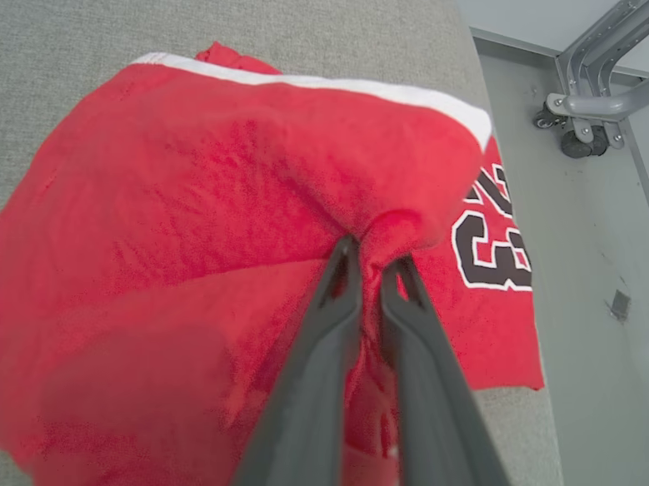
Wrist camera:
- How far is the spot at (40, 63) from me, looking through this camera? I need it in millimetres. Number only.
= 194
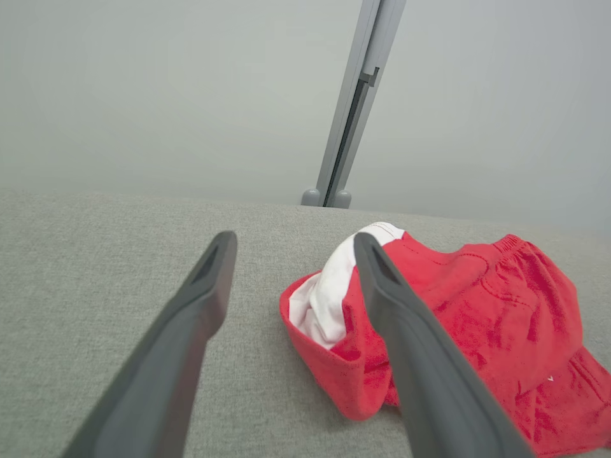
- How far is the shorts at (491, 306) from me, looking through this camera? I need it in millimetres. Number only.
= 211
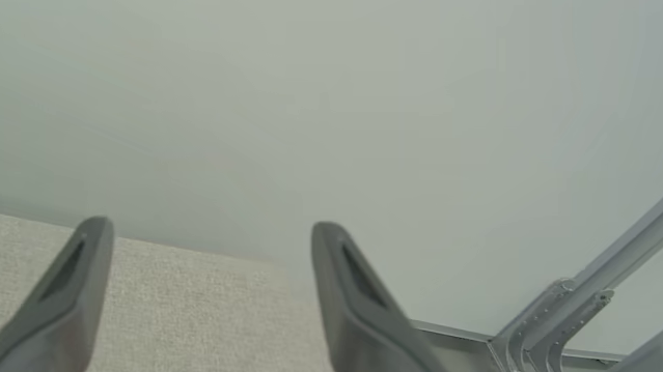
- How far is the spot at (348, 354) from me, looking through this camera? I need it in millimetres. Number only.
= 83
